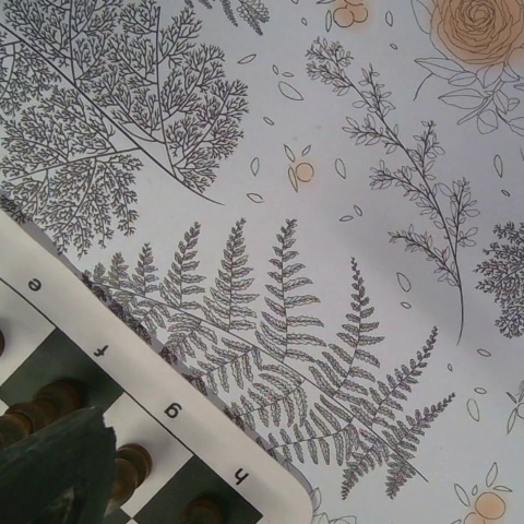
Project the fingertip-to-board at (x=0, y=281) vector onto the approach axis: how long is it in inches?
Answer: 3.4
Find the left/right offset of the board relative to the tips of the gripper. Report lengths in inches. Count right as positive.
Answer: -5.2
